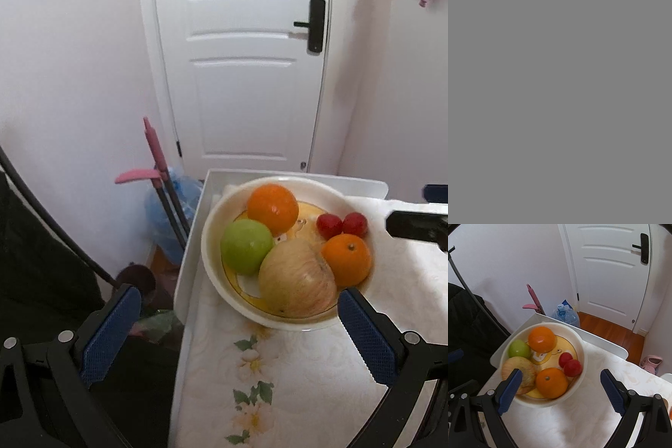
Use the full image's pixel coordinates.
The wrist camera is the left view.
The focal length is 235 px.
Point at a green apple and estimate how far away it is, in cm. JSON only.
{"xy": [246, 246], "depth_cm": 21.9}
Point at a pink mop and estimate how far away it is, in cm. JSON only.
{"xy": [156, 149], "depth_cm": 39.6}
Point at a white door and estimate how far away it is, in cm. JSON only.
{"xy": [241, 75], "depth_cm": 93.5}
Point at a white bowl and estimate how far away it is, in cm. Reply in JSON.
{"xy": [208, 230], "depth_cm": 25.0}
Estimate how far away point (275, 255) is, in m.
0.191
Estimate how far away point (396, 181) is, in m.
0.678
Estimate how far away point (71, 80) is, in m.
0.444
